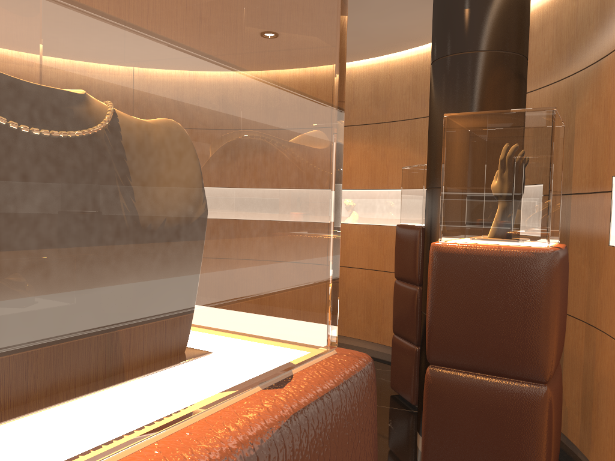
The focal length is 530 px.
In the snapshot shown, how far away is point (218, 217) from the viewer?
0.30m

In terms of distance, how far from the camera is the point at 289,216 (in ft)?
1.20

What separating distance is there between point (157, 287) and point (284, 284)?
0.39ft

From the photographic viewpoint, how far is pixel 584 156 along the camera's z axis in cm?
351

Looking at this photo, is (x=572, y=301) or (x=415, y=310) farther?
(x=415, y=310)

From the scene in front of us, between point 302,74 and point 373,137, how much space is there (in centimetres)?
581

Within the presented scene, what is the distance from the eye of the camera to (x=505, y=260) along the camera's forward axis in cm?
194

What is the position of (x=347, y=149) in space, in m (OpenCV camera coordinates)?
(0.47, -0.96, 6.28)

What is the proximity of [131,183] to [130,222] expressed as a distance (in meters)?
0.02

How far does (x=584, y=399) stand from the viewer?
3.40 meters

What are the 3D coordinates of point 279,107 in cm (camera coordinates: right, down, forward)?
(-2, -8, 35)

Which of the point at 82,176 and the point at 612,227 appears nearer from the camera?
the point at 82,176

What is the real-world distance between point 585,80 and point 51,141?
3.97 metres

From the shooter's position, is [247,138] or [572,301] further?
[572,301]

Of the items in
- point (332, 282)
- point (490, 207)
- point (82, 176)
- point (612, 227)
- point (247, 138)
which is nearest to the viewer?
point (82, 176)

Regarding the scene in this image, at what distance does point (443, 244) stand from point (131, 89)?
192 cm

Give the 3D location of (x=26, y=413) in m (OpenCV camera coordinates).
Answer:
(-0.11, 0.07, 0.20)

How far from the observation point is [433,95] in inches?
137

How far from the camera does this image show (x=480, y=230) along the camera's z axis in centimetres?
202

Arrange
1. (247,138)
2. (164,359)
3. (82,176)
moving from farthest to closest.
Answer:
(247,138) → (164,359) → (82,176)

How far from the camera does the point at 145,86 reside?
0.25 meters

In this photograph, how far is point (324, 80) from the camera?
1.31 ft

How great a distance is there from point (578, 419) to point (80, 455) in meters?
3.93
